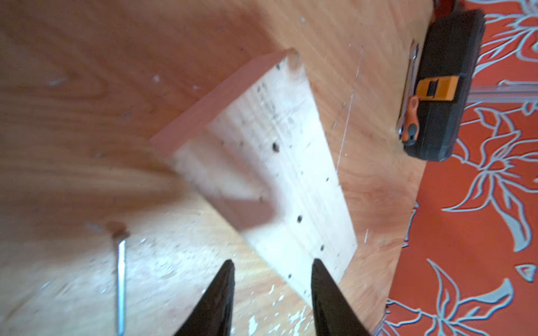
Operator question: is the thin metal nail at x=120, y=276 on the right of the gripper?
(1) No (2) Yes
(1) No
My hand camera: how far up or down to the thin metal nail at x=120, y=276 from my aim? Roughly is fine.
Down: 5 millimeters.
